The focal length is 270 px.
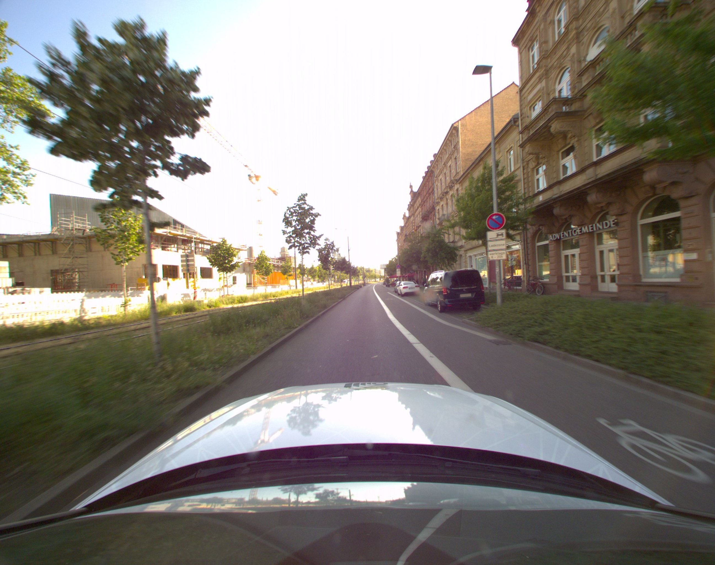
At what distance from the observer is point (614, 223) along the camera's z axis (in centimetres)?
1154

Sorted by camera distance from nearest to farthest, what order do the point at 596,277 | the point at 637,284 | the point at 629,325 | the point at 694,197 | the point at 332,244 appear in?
the point at 629,325
the point at 694,197
the point at 637,284
the point at 596,277
the point at 332,244

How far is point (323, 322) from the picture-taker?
967 cm

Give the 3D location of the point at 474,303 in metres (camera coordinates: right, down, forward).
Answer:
(5.25, 1.07, 12.57)

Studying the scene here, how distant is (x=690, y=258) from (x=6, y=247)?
76.0 metres

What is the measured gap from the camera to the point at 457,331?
7630 millimetres

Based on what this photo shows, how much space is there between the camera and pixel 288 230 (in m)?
14.8

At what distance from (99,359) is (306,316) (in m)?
6.80

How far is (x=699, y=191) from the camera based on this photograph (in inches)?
344

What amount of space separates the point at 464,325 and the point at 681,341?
16.1 feet

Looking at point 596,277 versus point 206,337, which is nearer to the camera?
point 206,337

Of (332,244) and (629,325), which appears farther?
(332,244)

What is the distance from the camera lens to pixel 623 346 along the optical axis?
4.29 metres

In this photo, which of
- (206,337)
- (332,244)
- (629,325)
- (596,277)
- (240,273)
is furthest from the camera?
(240,273)

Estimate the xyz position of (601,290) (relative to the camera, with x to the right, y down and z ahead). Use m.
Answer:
(11.21, 0.45, 12.56)

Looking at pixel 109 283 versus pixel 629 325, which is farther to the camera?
pixel 109 283

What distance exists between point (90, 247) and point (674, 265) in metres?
61.6

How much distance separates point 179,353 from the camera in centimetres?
450

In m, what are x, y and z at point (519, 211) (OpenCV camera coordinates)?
(7.53, -3.28, 12.84)

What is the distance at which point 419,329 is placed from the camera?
315 inches

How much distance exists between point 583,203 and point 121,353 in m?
17.8

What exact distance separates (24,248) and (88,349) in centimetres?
6299

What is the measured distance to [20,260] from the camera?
140ft
